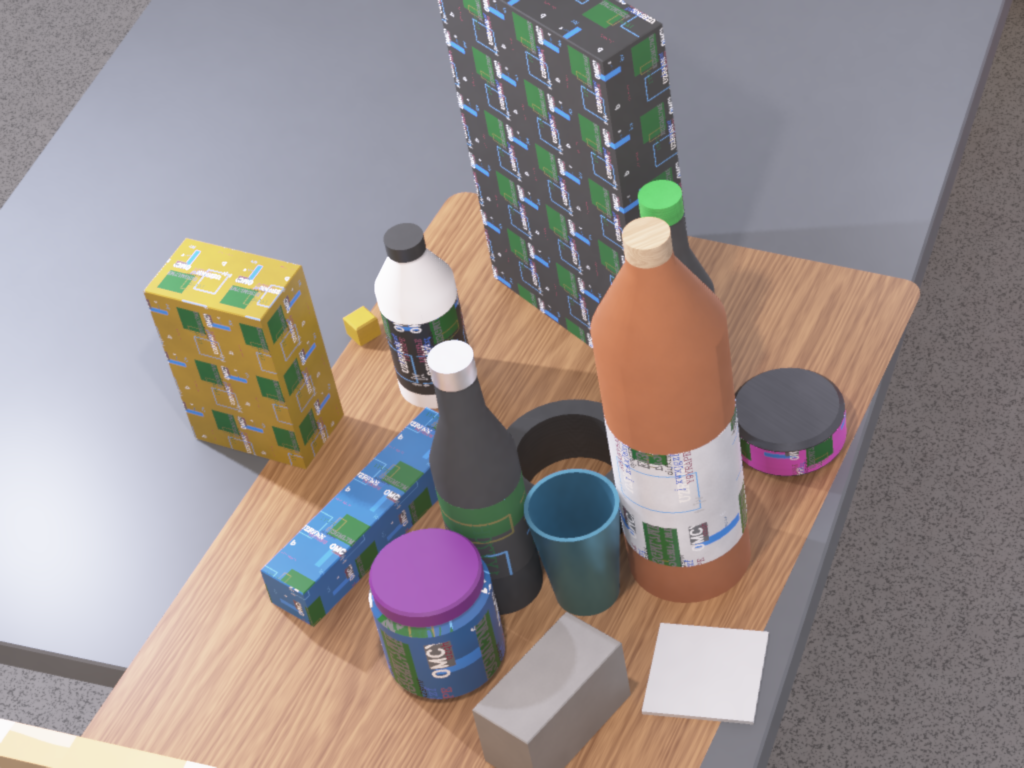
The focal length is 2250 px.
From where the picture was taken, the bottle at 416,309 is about 168 centimeters away.
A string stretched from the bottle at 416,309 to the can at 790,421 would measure 29 centimeters.
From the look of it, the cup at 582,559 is 154 centimeters from the camera.
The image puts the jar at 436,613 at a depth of 149 centimeters.
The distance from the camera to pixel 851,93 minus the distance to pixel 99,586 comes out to 28 centimeters.
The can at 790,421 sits 165 centimeters from the camera.
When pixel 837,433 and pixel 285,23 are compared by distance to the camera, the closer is pixel 837,433.
